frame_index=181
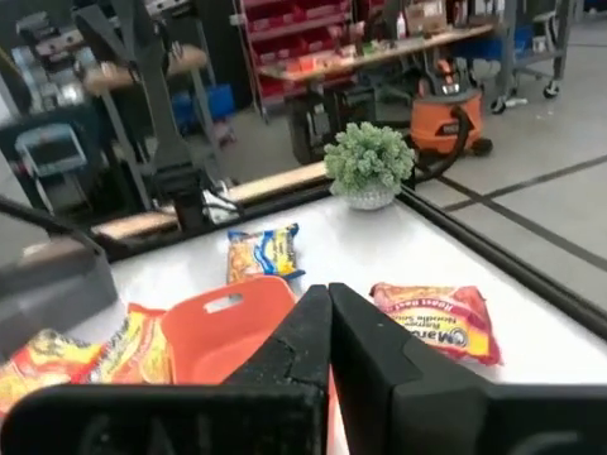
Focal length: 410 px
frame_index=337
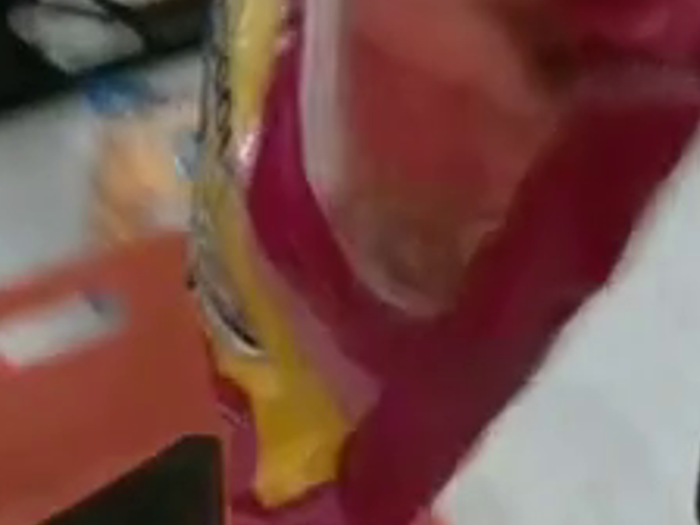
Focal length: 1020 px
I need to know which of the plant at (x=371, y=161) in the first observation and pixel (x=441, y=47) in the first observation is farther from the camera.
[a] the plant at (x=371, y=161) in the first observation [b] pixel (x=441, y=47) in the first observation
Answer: b
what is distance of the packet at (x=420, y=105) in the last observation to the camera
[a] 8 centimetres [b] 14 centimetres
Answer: a
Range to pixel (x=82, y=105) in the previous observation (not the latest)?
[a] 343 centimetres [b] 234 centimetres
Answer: b
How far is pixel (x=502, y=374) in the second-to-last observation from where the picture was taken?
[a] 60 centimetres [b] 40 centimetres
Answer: b
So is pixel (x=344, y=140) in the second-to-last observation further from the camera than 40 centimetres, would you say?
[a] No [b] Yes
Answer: b
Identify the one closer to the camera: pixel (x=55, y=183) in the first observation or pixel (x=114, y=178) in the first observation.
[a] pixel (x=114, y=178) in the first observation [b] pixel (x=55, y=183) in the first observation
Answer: b
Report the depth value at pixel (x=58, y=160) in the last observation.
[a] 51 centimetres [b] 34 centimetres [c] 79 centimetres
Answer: a
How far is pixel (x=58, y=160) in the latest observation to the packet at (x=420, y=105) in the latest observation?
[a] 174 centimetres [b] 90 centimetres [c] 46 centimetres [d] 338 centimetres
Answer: c
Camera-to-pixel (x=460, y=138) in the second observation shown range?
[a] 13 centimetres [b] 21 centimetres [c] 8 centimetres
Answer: c
